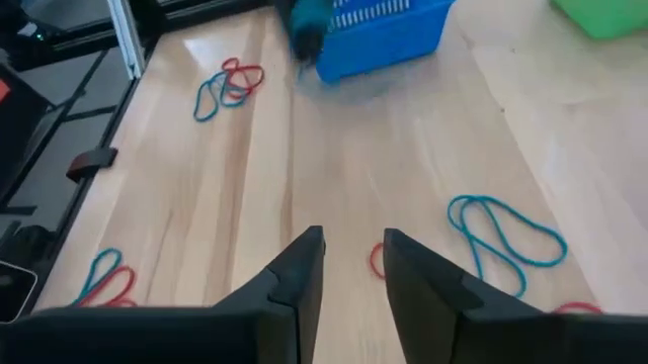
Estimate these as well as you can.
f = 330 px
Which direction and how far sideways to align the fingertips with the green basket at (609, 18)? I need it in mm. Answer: right by 235 millimetres
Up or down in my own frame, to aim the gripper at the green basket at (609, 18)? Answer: up
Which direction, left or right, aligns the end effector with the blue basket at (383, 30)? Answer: right
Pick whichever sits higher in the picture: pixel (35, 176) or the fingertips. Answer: pixel (35, 176)
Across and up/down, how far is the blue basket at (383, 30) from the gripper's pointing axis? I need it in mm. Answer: right by 43 millimetres / up by 82 millimetres
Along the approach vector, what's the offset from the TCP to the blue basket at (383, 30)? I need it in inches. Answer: about 9.5 inches
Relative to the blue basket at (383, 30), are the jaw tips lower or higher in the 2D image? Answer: lower
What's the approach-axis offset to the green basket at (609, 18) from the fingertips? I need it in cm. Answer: about 22.1 centimetres
